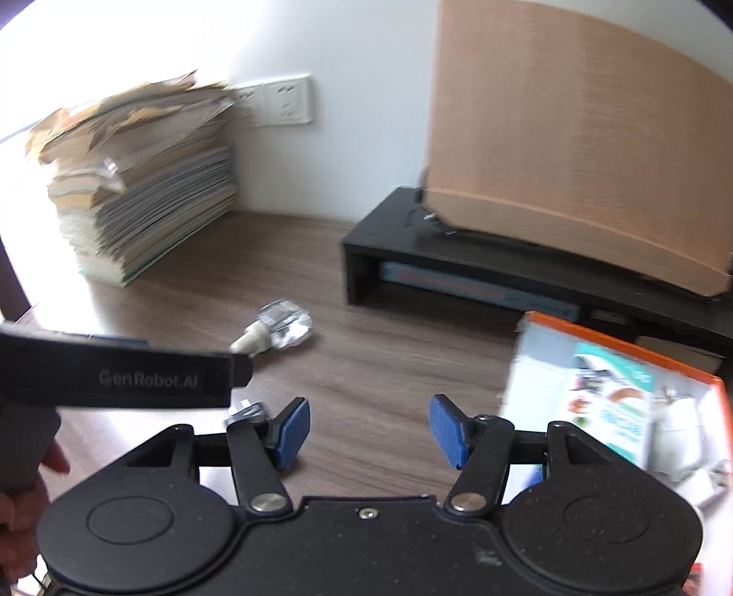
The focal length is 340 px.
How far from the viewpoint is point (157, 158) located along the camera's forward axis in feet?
1.355

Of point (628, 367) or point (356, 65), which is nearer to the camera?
point (628, 367)

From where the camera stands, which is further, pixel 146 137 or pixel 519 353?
pixel 146 137

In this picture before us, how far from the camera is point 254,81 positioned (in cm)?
45.6

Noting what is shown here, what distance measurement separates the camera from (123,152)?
30.8cm

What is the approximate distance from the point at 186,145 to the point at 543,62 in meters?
0.538

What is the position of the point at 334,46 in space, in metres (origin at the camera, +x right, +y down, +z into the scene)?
(-0.052, -0.410, 0.387)

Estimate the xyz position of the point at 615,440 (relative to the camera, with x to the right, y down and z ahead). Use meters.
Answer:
(0.147, 0.071, 0.157)

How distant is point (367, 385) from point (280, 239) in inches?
12.61

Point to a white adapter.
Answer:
(678, 431)

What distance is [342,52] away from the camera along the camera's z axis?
0.390m

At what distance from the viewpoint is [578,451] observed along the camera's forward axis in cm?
7.3

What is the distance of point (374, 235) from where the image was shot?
1.114 ft

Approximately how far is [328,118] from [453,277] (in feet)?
1.065

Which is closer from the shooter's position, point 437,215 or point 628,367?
point 628,367

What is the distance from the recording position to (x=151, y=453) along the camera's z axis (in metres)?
0.069

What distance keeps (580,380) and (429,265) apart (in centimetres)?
17.2

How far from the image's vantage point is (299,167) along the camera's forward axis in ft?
1.747
